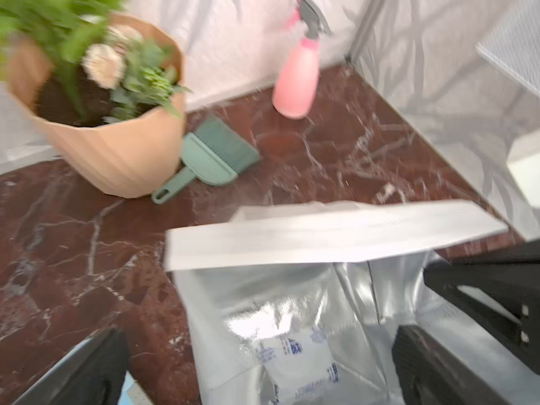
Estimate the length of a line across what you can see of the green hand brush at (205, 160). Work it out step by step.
Actual span ≈ 19.0 cm
Opposite edges: (154, 201), (238, 135)
Apparent span = √((238 - 154)² + (201 - 135)²) = 107 px
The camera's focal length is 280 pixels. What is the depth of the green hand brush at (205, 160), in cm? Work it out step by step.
Distance = focal length · actual span / apparent span = 280 · 19.0 / 107 = 49.7 cm
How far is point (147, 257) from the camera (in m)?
0.414
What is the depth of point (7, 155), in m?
0.466
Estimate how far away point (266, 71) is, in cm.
67.1
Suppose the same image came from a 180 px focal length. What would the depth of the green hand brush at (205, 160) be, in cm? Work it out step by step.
Distance = focal length · actual span / apparent span = 180 · 19.0 / 107 = 32.0 cm
